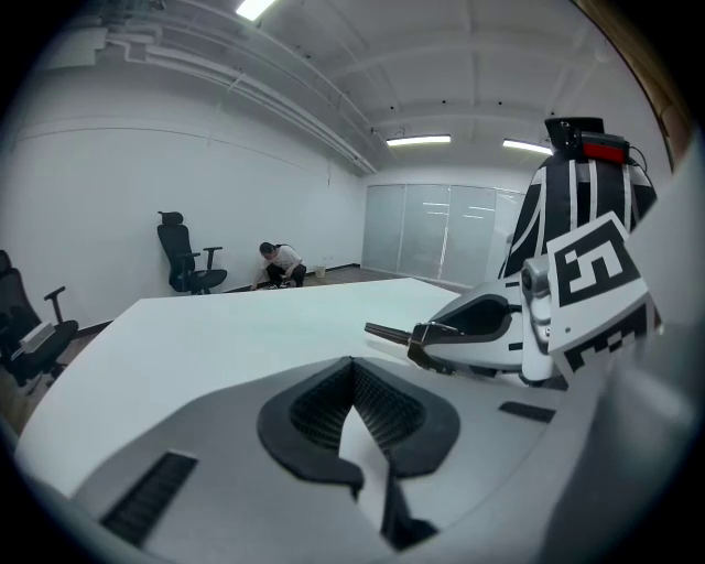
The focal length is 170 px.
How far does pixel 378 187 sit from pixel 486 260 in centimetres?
331.2

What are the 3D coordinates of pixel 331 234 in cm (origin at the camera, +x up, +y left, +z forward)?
(107.9, 48.5, 381.4)

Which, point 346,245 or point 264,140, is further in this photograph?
point 346,245

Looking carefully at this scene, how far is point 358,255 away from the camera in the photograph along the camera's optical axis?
5.087 meters

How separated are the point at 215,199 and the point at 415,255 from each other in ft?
13.749

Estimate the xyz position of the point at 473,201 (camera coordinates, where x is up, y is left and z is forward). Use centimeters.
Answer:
(179.0, -275.3, 307.0)

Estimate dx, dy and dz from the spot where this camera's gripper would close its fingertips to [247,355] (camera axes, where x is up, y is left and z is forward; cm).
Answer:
(-5.7, 16.0, 9.7)

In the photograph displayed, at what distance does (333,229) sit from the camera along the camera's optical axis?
3.840 m

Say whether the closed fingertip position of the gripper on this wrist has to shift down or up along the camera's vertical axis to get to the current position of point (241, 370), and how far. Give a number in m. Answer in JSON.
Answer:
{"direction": "down", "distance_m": 0.066}

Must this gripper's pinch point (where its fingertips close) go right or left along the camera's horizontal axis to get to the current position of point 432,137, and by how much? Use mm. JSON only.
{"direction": "right", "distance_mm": 1419}

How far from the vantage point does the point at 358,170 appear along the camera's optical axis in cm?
412.0

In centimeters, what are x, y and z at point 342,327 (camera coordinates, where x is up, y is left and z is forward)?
(-9.2, 1.8, 30.9)

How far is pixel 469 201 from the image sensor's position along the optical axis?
10.192ft

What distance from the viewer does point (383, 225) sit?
4.388 metres

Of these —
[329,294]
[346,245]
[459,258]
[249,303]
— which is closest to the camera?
[249,303]

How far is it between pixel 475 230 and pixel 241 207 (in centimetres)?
451.7

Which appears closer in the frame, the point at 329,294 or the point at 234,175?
the point at 329,294

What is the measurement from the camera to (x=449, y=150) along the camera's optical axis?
301.9 cm

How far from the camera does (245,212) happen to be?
2.050m

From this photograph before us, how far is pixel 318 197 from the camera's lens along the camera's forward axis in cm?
321.0

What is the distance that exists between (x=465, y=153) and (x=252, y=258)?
16.223 feet

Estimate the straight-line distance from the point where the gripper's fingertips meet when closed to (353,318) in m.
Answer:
0.234

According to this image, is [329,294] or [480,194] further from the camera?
[480,194]

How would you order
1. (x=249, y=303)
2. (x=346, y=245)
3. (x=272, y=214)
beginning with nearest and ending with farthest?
(x=249, y=303)
(x=272, y=214)
(x=346, y=245)

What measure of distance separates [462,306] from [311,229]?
11.159 feet

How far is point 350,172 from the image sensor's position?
12.691 feet

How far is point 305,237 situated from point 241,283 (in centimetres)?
149.2
